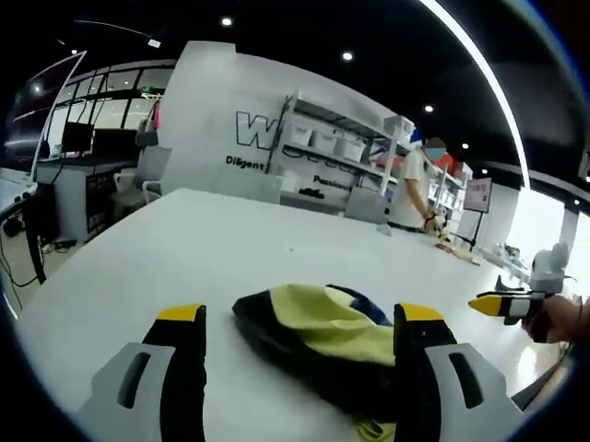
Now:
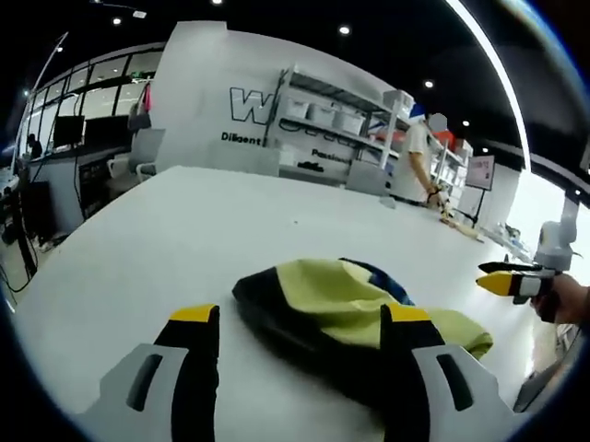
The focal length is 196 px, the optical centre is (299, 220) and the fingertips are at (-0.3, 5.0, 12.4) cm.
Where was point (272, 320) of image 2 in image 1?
[266, 335]
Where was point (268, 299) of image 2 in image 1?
[265, 318]
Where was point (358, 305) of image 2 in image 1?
[336, 323]
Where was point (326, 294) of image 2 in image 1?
[311, 313]
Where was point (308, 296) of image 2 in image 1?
[296, 315]
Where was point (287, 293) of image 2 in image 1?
[277, 311]
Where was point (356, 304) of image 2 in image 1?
[335, 323]
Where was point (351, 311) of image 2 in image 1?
[330, 328]
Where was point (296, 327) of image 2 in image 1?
[285, 340]
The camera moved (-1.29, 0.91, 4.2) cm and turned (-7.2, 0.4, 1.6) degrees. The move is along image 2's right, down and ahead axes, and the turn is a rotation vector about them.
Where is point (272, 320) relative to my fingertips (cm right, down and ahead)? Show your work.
Match in image 1: (266, 335)
Lens distortion: too large to triangulate
Depth by eye ≈ 16.4 cm
Right of the camera ≈ -2.5 cm
Down from the camera ≈ 9.3 cm
Offset = (right, down, depth) − fingertips = (-2.5, 9.3, 16.4) − (-0.3, 5.0, 12.4) = (-2.2, 4.3, 4.0) cm
Between the fingers? no
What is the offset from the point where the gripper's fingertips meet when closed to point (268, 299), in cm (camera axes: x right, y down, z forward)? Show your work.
Match in image 1: (265, 318)
Lens distortion: too large to triangulate
Depth by eye ≈ 18.7 cm
Right of the camera ≈ -3.2 cm
Down from the camera ≈ 8.1 cm
Offset = (right, down, depth) − fingertips = (-3.2, 8.1, 18.7) − (-0.3, 5.0, 12.4) = (-2.9, 3.1, 6.3) cm
Between the fingers? no
